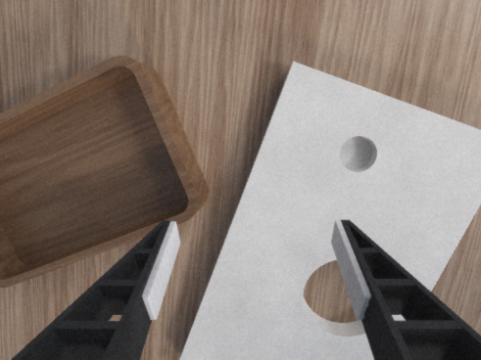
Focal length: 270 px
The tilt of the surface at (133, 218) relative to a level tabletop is 0 degrees.
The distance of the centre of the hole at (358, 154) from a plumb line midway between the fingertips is 2 in.
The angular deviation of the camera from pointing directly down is 14 degrees.
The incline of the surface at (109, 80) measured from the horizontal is 89 degrees.
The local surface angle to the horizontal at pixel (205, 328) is 0 degrees.
